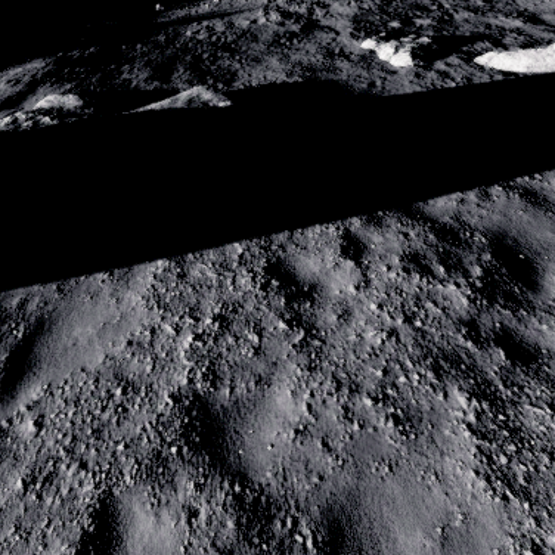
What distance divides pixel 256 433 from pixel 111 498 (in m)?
1.32

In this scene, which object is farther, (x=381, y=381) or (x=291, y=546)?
(x=381, y=381)

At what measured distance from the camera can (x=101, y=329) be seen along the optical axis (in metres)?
5.72

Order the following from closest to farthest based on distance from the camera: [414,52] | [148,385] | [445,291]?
[148,385] → [445,291] → [414,52]

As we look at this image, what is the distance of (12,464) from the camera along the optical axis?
4633 mm

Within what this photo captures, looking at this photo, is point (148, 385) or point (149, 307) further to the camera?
point (149, 307)

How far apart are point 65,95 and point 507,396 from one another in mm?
11620

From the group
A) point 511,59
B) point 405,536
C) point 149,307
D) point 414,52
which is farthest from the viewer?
point 414,52

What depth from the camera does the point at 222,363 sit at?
5.12 m

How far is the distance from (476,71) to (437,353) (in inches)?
324

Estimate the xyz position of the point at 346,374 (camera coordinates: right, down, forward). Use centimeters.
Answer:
(70, 95, 481)

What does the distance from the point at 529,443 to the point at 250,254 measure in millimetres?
3830

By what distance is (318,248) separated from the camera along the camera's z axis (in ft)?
20.7

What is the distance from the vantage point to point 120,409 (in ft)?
16.1

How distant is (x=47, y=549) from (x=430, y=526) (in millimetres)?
3018

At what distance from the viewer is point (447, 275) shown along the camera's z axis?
18.4ft

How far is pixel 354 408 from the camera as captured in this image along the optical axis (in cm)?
453

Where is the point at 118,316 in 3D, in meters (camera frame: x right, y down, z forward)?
(-1.90, 0.44, 5.84)

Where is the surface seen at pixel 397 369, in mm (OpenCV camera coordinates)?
(1211, 902, 4770)

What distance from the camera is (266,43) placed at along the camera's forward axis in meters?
14.6

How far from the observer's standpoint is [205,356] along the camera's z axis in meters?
5.22

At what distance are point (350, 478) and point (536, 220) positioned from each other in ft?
14.0
